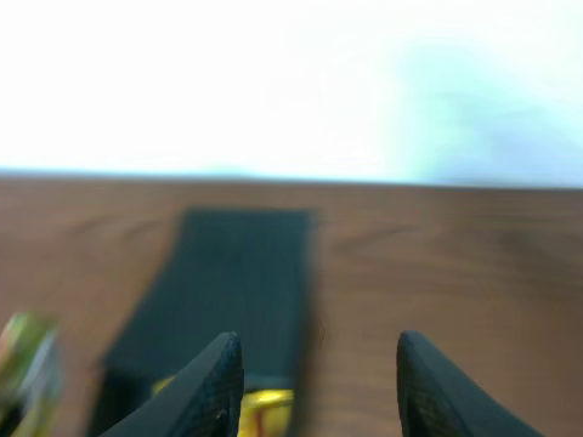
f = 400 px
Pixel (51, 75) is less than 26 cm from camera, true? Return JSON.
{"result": false}
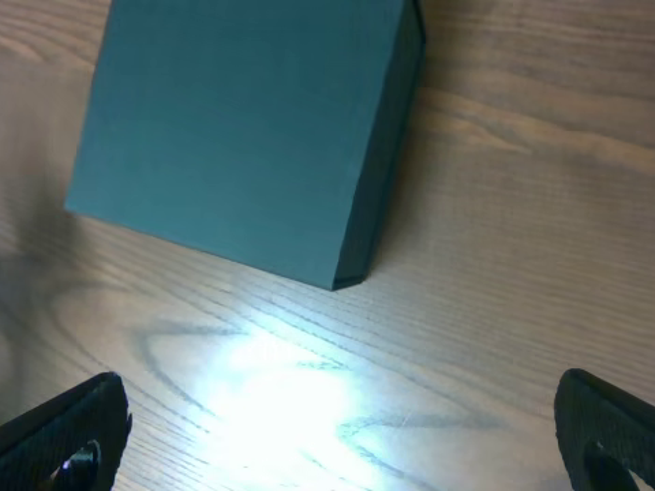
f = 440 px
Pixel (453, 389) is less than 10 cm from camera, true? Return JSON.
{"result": false}
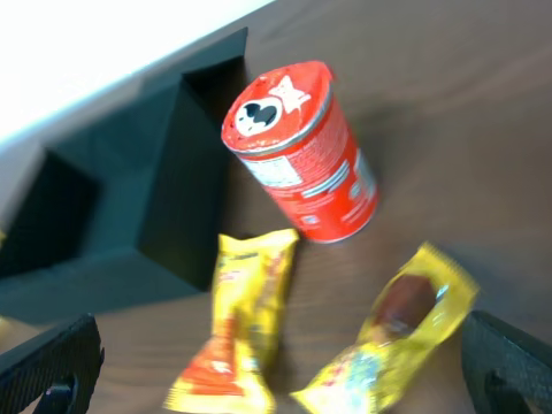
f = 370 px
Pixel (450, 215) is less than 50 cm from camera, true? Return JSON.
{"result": true}
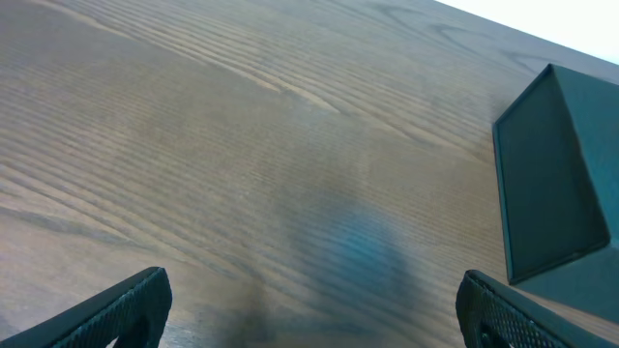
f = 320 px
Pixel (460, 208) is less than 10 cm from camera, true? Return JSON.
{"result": false}
